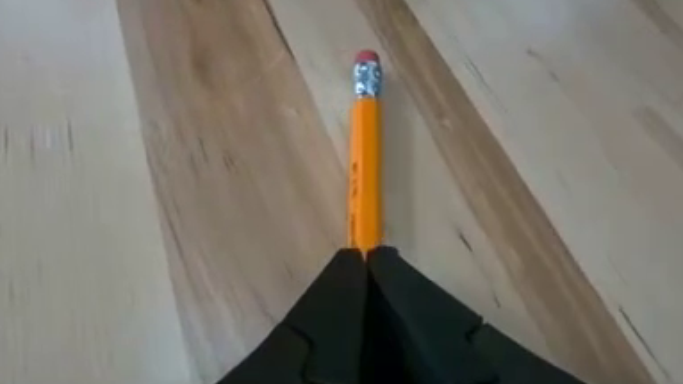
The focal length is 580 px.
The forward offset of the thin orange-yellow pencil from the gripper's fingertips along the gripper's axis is 50 millimetres.
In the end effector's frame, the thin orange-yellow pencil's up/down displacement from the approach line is 31 millimetres up.
